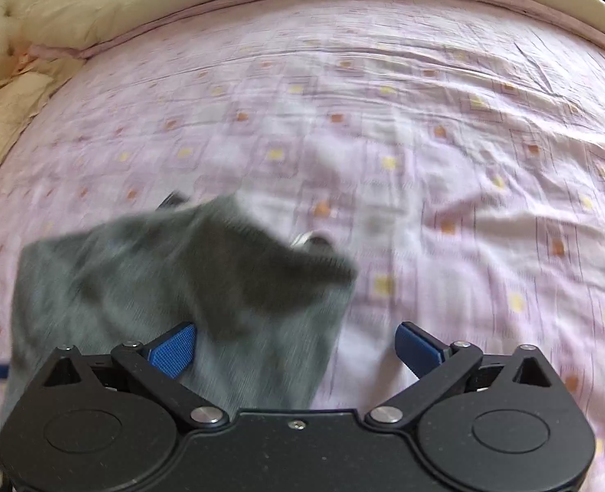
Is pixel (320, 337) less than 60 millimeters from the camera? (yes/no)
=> No
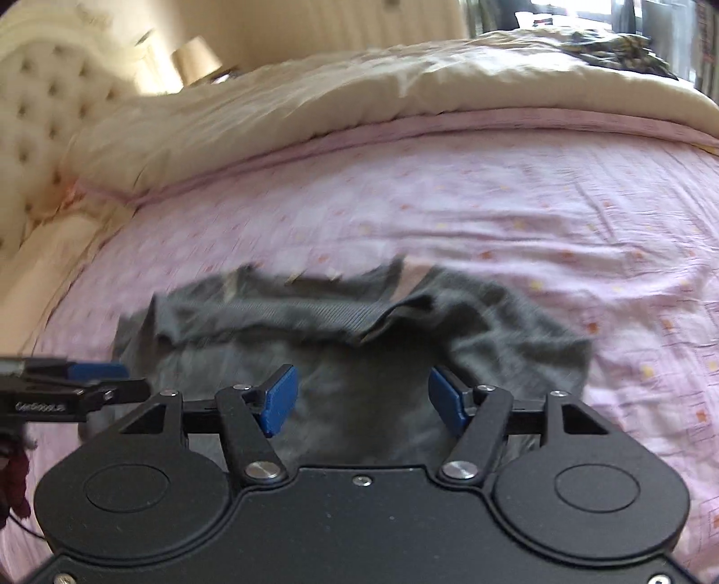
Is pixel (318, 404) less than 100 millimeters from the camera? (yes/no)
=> No
